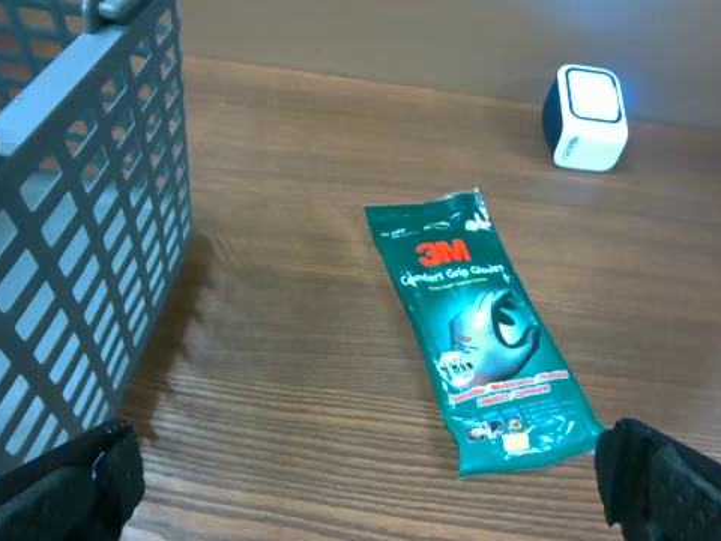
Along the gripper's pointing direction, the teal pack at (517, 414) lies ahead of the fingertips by 23.2 cm.
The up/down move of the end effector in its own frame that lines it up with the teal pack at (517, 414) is 20.4 cm down.
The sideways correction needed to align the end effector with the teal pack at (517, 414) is 11.3 cm to the right.
